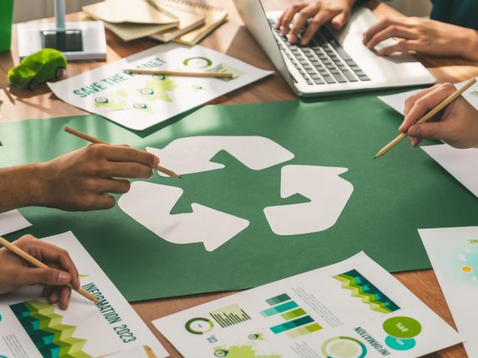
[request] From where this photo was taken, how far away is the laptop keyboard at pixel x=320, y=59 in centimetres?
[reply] 193 centimetres
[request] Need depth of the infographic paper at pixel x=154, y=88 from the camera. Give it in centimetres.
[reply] 181 centimetres
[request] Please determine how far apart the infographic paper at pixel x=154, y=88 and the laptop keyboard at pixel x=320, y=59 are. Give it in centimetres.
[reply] 30 centimetres
